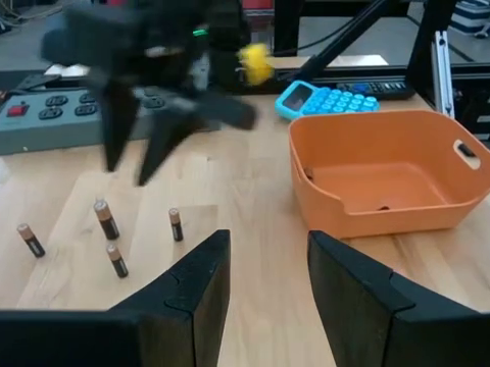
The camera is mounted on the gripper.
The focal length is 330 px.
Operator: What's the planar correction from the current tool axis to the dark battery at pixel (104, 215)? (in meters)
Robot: left: 0.155 meters, down: 0.088 meters
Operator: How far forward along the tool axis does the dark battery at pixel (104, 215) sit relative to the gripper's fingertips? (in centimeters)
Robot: 21.1 centimeters
